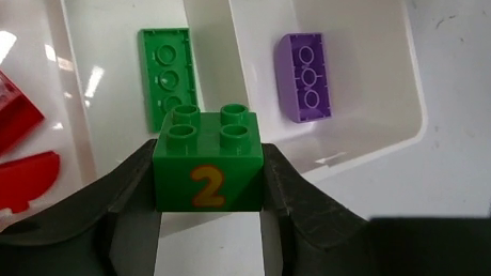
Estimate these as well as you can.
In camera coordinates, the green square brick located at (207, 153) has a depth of 11.9 centimetres.
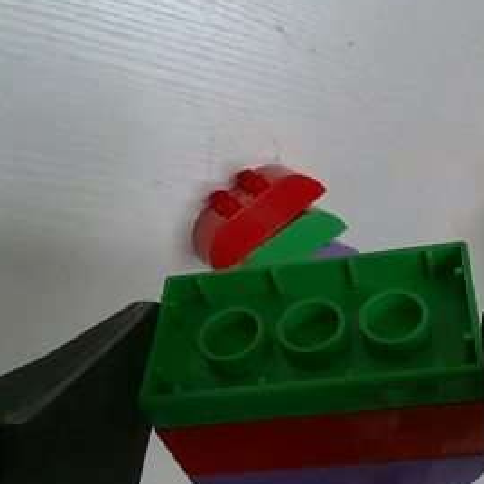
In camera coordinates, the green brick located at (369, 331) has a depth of 12.8 centimetres.
